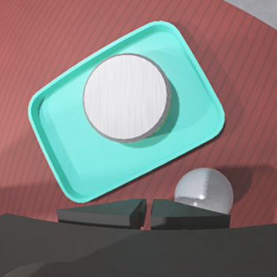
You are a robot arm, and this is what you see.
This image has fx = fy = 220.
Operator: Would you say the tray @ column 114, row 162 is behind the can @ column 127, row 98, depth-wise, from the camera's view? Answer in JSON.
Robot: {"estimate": true}
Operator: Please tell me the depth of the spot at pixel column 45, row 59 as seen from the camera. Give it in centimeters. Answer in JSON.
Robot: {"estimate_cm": 24.6}
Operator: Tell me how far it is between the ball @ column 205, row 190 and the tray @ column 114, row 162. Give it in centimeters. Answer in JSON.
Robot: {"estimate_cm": 10.5}
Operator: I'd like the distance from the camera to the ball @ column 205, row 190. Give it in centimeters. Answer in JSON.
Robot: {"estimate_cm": 17.0}
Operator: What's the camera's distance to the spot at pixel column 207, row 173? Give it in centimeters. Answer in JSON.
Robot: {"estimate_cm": 18.2}
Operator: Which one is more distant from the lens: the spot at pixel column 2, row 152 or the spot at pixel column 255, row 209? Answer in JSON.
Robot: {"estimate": "spot at pixel column 2, row 152"}
